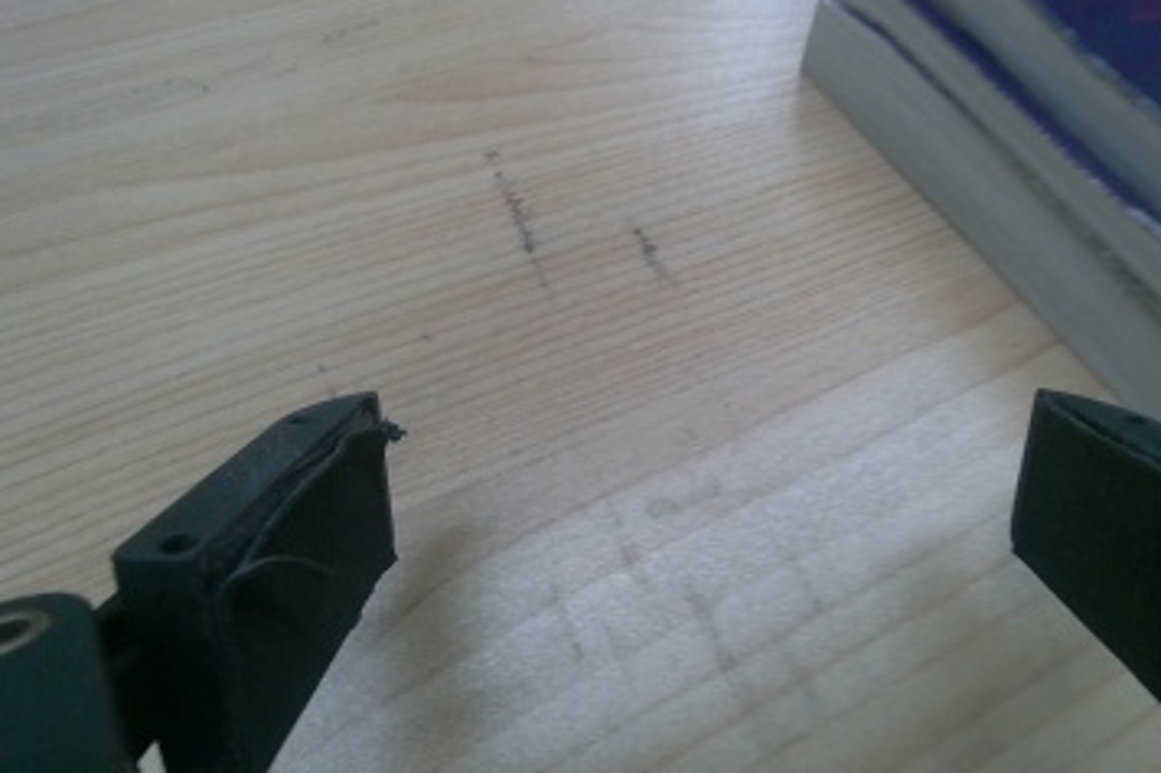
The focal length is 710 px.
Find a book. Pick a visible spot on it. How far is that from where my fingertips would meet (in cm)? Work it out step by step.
Where the fingertips would meet: pixel (683, 428), depth ≈ 11.4 cm
Book: pixel (1097, 259), depth ≈ 11.4 cm
Forward = object depth - fingertip depth = 11.4 - 11.4 = 0.0 cm
Right of the fingertips ≈ 6.8 cm
Down from the fingertips ≈ -2.7 cm
Straight-line distance = √(forward² + right² + down²) = √(0.0² + 6.8² + (-2.7)²) = 7.3 cm
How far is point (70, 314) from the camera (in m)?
0.135
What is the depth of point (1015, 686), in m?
0.101
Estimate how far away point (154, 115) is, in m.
0.161
